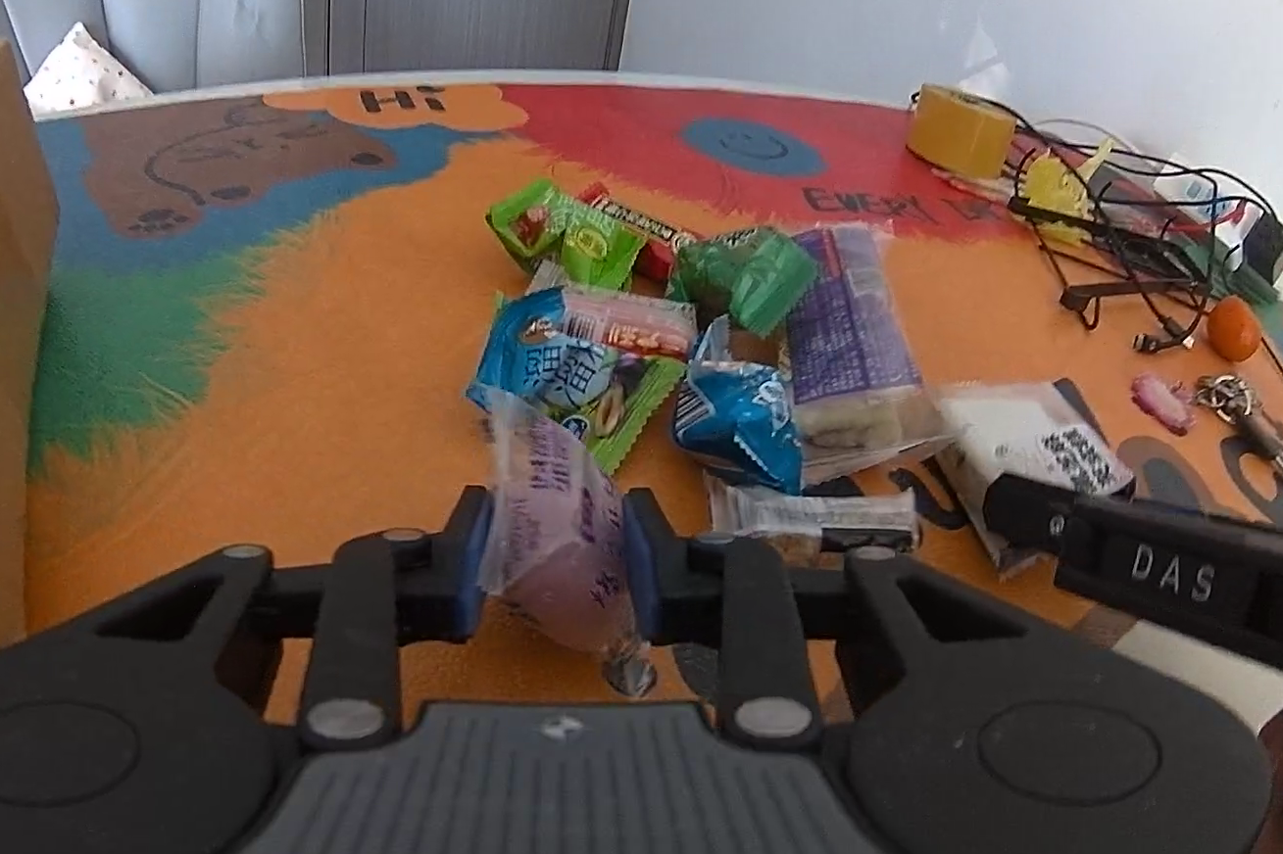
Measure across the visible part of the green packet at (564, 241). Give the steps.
Real span ≈ 5.8 cm
Edge pixels: (498, 202), (629, 280)
Apparent span = √((629 - 498)² + (280 - 202)²) = 152 px
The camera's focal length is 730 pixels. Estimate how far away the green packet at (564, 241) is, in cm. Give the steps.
Distance = focal length · real span / apparent span = 730 · 5.8 / 152 = 27.9 cm
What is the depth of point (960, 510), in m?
0.206
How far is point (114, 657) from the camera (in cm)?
6.1
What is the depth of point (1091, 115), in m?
0.671
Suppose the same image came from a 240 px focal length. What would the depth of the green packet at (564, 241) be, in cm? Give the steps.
Distance = focal length · real span / apparent span = 240 · 5.8 / 152 = 9.2 cm
